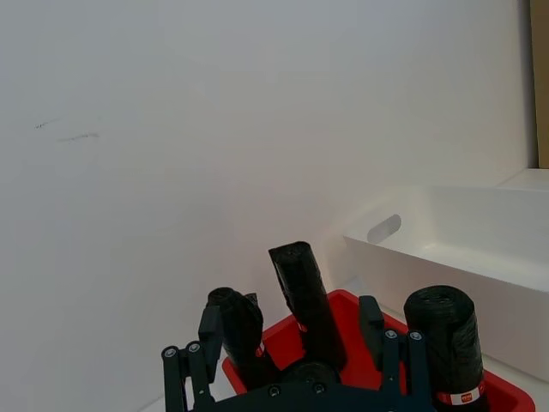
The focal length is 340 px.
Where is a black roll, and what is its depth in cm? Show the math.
Pixel: (298, 274)
Edges: (293, 313), (327, 302)
Size in the image = √((327 − 293)² + (313 − 302)²) = 36 px
Real size ≈ 4.1 cm
Depth = focal length × real size / size in the image = 340 × 4.1 / 36 = 38.7 cm
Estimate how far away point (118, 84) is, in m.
0.393
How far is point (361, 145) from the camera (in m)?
0.562
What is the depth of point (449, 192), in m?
0.537
